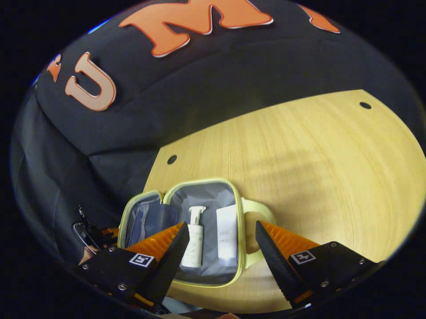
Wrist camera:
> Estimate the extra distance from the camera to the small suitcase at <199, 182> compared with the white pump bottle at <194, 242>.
0.093 metres
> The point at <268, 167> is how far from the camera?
0.362 metres
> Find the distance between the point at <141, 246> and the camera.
0.084 metres
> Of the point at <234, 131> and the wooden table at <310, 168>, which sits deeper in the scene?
the point at <234, 131>
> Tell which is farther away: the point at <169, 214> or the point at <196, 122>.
the point at <196, 122>
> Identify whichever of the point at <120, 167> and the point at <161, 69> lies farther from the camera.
the point at <120, 167>
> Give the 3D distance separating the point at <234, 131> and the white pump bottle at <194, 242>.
0.427 metres
